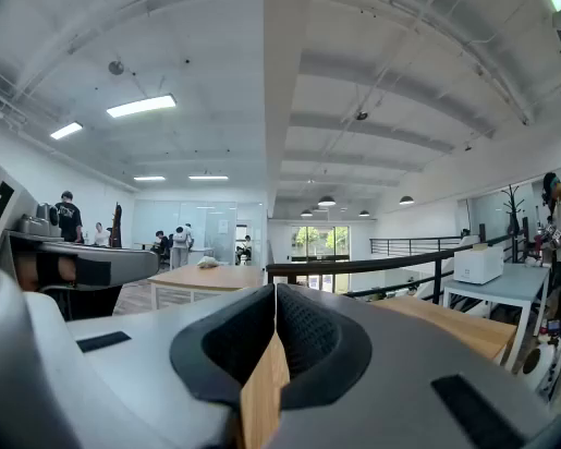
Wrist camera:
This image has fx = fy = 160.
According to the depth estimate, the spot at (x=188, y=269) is 1.8 metres from the camera.
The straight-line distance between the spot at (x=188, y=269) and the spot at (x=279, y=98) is 2.0 metres.
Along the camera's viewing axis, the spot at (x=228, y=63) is 1.7 metres out.
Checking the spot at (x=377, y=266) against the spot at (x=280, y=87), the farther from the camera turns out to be the spot at (x=377, y=266).
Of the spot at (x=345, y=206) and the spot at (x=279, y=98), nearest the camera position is the spot at (x=279, y=98).
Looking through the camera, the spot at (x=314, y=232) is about 6.4 metres away.
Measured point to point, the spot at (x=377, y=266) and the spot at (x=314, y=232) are 5.3 metres apart.
